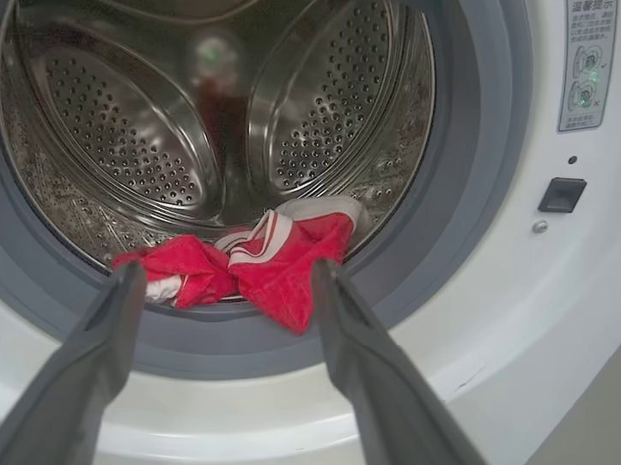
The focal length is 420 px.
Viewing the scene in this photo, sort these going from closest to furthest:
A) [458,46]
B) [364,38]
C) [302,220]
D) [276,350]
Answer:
[458,46], [276,350], [302,220], [364,38]

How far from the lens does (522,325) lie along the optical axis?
0.327 meters

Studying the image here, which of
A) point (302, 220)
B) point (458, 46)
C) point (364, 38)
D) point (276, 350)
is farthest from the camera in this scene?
point (364, 38)

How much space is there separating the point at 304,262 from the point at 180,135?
332 millimetres

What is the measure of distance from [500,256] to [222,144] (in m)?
0.399

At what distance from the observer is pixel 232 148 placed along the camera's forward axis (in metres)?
0.588

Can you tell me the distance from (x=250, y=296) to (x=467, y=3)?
244 mm

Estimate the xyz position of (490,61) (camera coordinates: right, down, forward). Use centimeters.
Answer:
(8.8, -8.5, 22.8)

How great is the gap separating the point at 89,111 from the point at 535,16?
51.8cm

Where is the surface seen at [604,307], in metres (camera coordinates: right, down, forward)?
(0.196, 0.051, 0.320)

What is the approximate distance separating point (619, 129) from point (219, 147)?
1.448ft

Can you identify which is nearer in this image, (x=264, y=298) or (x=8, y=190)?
(x=8, y=190)

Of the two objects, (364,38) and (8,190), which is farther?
(364,38)

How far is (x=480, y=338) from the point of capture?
0.336 m

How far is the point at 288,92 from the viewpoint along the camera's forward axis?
56.3 cm

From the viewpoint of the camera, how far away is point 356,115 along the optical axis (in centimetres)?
61.8

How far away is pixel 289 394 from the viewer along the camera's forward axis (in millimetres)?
340

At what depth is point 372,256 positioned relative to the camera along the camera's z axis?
33.5cm

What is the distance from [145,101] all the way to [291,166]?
0.741 ft

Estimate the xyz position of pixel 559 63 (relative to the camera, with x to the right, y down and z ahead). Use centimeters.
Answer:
(12.6, -8.7, 23.9)

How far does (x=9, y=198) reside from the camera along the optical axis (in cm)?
25.3

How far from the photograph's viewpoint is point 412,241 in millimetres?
306

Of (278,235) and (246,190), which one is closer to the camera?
(278,235)
